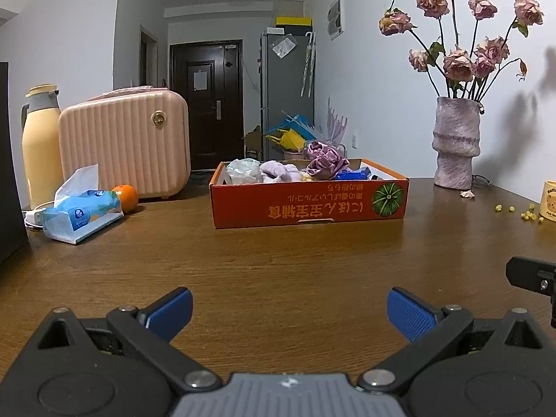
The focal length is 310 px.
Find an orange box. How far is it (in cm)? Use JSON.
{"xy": [336, 201], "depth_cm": 49.0}
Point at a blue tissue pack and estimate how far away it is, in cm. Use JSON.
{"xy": [82, 215], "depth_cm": 41.5}
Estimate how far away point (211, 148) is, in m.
4.846
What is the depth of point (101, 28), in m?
2.077
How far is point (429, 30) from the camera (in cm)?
103.6
